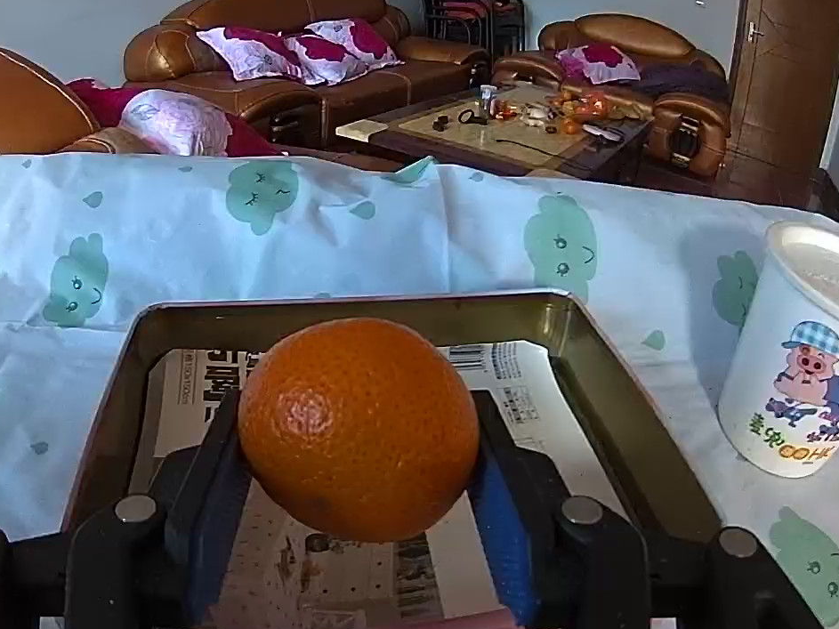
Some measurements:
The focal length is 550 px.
[request] Compared to the orange at pixel (358, 431), does the white mug at pixel (814, 387) lie to the left or the right in this wrist-camera image?
[reply] Right
[request] If the white mug at pixel (814, 387) were pushed to the orange at pixel (358, 431), would it move closer to the viewer or farther from the viewer?
[reply] Closer
[request] In the robot's view, is the orange at pixel (358, 431) wider than 70 millimetres? Return a boolean.
[reply] False
